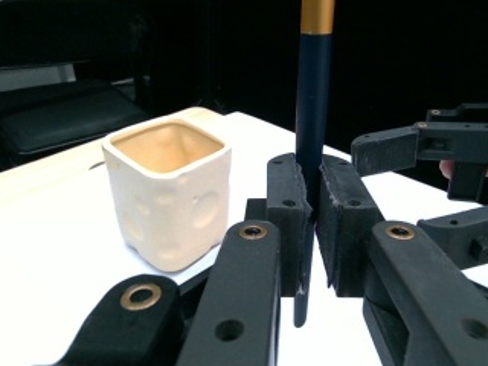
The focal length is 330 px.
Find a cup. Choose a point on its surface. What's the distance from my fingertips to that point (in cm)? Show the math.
Where the fingertips would meet: pixel (314, 189), depth ≈ 11.2 cm
Cup: pixel (166, 157), depth ≈ 31.7 cm
Forward = object depth - fingertip depth = 31.7 - 11.2 = 20.5 cm
Right of the fingertips ≈ -12.3 cm
Down from the fingertips ≈ -2.6 cm
Straight-line distance = √(forward² + right² + down²) = √(20.5² + (-12.3)² + (-2.6)²) = 24.0 cm
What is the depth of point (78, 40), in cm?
80.7
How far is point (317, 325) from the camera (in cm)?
27.2
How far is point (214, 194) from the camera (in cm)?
27.8
